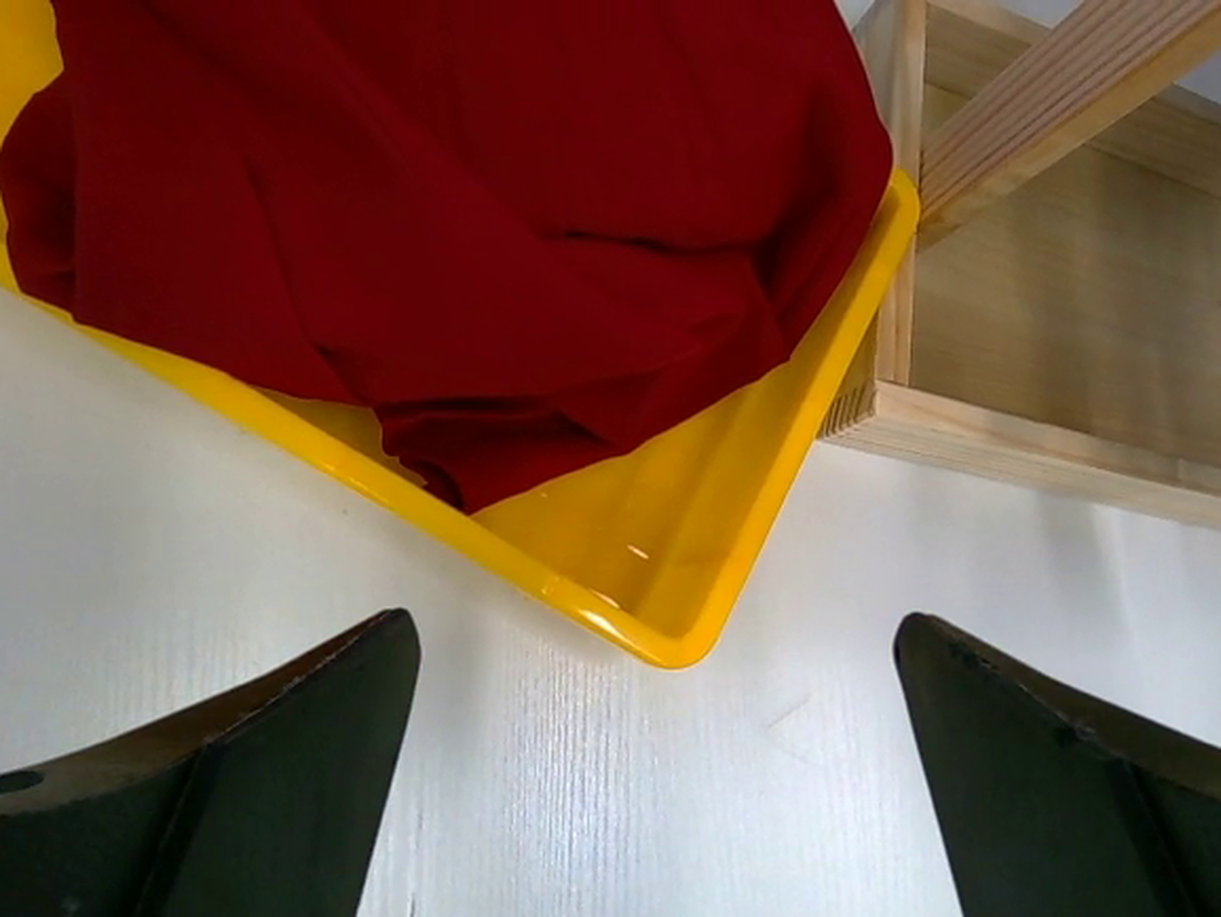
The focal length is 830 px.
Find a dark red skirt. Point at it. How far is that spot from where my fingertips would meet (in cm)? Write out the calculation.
Where the fingertips would meet: at (662, 621), depth ≈ 14.9 cm
Dark red skirt: at (461, 191), depth ≈ 24.2 cm
Ahead = object depth - fingertip depth = 24.2 - 14.9 = 9.3 cm
Right of the fingertips ≈ -6.0 cm
Down from the fingertips ≈ -11.5 cm
Distance = √(ahead² + right² + down²) = √(9.3² + (-6.0)² + (-11.5)²) = 16.0 cm
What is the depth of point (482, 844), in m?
0.322
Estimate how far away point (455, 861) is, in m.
0.318
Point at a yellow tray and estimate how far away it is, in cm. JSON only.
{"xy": [691, 573], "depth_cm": 33.1}
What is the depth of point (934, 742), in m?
0.129
